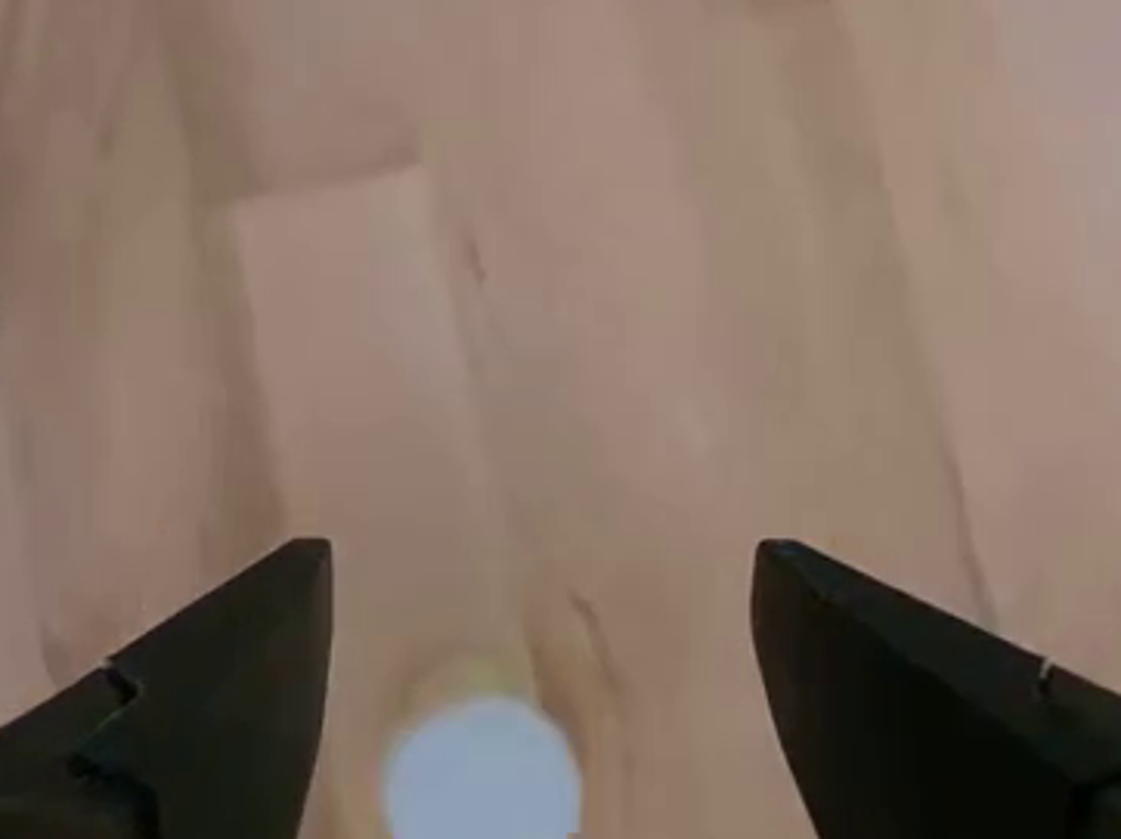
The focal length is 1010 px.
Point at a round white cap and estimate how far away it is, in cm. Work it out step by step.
Position in the image: (484, 791)
Opposite edges: (385, 798), (580, 798)
Size in the image = 580 - 385 = 195 px
True size ~ 2.6 cm
Distance = focal length * true size / size in the image = 1010 * 2.6 / 195 = 13.5 cm
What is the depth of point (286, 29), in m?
0.204
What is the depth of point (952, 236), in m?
0.207
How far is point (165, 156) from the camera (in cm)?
20.1
